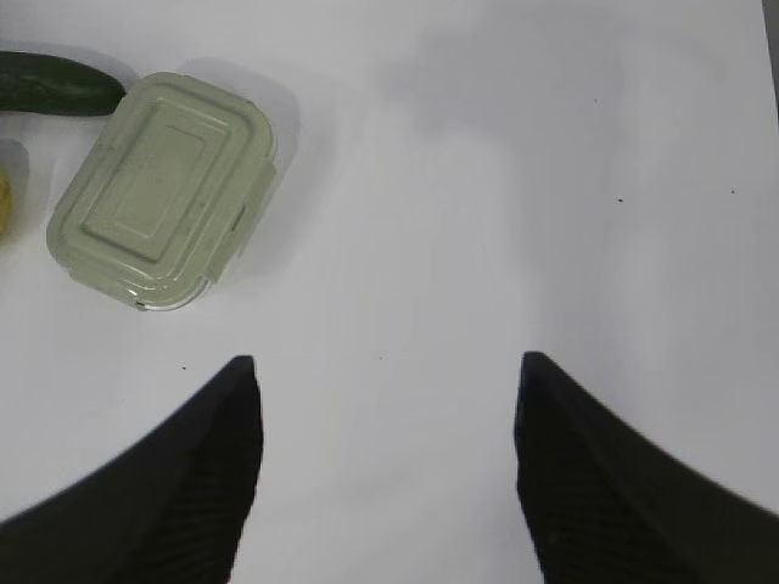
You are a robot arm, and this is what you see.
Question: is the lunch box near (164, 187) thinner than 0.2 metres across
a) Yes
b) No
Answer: a)

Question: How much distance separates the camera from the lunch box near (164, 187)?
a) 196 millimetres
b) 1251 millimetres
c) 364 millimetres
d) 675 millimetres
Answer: c)

